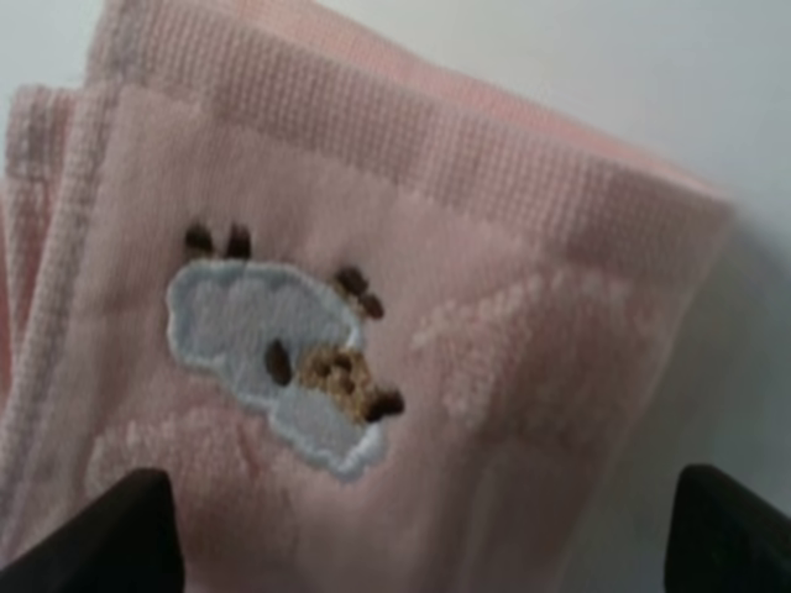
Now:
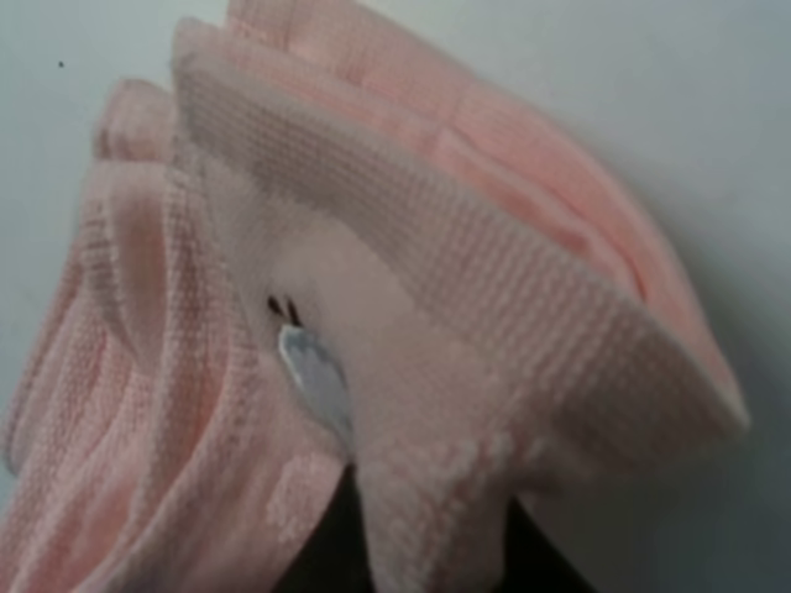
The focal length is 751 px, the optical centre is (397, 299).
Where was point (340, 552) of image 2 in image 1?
on the gripper
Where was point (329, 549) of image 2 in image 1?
on the gripper
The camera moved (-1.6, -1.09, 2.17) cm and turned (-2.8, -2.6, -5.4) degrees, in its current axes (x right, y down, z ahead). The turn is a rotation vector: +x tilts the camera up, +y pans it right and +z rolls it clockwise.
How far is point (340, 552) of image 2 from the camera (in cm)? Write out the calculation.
Match in image 1: it moves with the camera, so can't triangulate
Depth by eye ≈ 9.0 cm
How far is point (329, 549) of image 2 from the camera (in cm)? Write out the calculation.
Match in image 1: it moves with the camera, so can't triangulate
Depth by eye ≈ 9.1 cm
